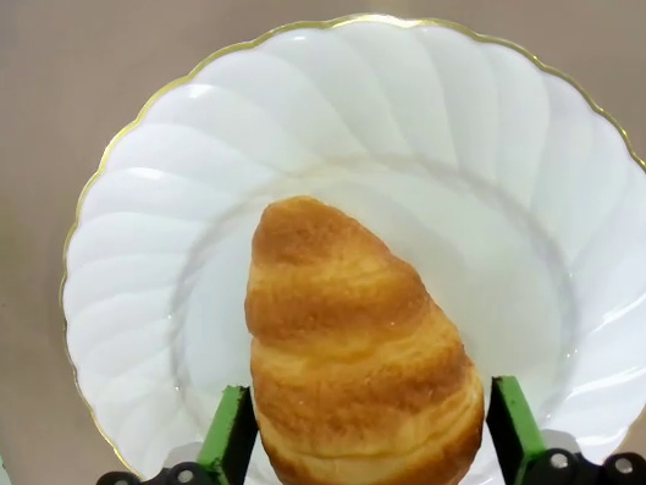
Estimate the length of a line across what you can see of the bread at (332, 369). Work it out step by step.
Real size ≈ 6.2 cm
Edges: (252, 377), (470, 358)
Apparent size = √((470 − 252)² + (377 − 358)²) = 219 px
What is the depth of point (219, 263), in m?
0.131
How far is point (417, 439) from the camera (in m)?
0.107
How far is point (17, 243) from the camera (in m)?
0.139
